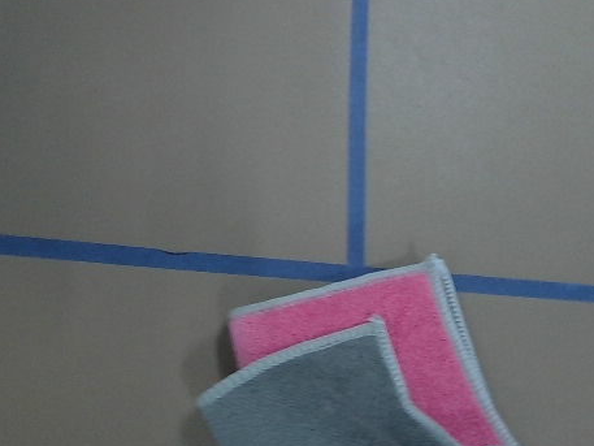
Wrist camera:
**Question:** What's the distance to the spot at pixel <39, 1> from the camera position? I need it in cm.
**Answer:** 34.0 cm

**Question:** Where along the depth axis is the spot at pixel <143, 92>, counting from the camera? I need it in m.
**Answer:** 0.336 m

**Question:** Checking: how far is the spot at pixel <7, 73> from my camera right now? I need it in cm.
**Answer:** 33.0 cm

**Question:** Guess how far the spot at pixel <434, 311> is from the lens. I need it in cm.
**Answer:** 32.1 cm

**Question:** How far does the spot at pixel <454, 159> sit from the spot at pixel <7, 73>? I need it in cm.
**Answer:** 24.8 cm

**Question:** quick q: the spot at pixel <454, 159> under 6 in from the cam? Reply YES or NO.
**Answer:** NO

